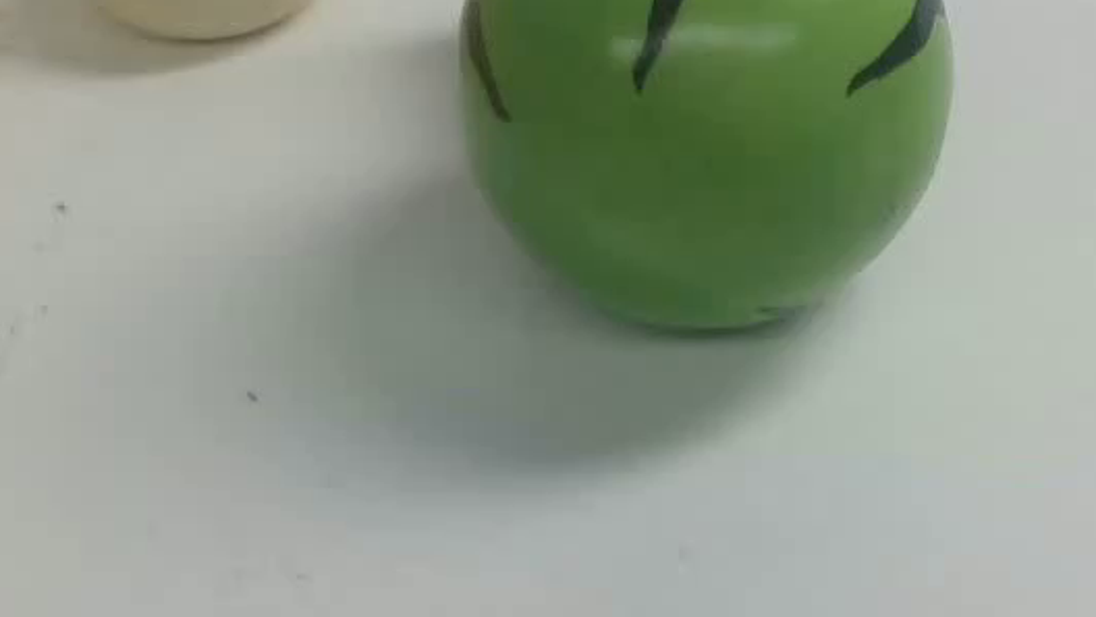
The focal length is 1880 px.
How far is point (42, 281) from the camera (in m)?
0.320
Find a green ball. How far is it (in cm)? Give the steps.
Location: (708, 44)
Opposite edges: (461, 76), (951, 76)
Size in pixels = 951 - 461 = 490 px
Real size ~ 7.2 cm
Depth = focal length * real size / size in pixels = 1880 * 7.2 / 490 = 27.6 cm
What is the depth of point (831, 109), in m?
0.261
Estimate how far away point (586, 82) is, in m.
0.259
